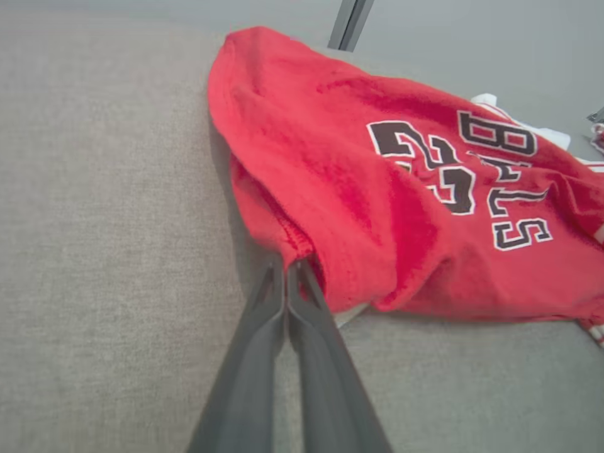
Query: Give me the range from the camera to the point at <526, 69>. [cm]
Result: Around 84.5 cm.
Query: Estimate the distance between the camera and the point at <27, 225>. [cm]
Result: Its depth is about 14.0 cm.
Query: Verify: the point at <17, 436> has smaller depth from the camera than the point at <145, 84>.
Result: Yep.
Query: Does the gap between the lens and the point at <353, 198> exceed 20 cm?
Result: Nope.
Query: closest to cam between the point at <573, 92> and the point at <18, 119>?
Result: That's the point at <18, 119>.
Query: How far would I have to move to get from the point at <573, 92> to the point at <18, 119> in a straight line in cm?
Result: ~129.4 cm
